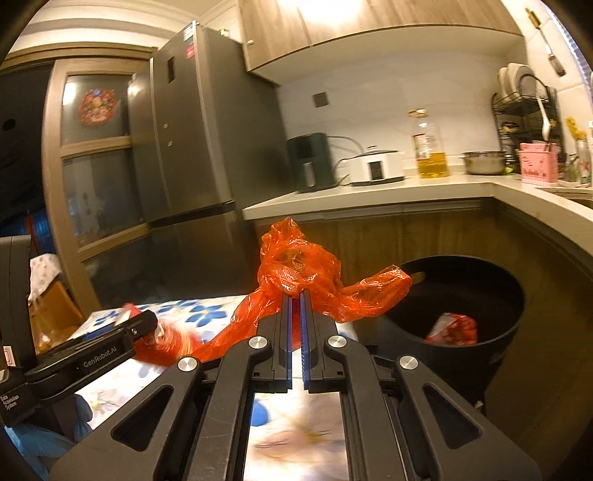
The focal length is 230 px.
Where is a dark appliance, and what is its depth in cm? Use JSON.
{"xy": [310, 154], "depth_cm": 110.8}
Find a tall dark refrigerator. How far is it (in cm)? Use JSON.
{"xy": [208, 139], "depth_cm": 79.5}
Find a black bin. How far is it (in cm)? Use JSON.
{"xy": [474, 288], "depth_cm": 29.7}
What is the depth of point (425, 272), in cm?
35.4
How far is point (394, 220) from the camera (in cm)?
73.8
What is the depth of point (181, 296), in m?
1.25
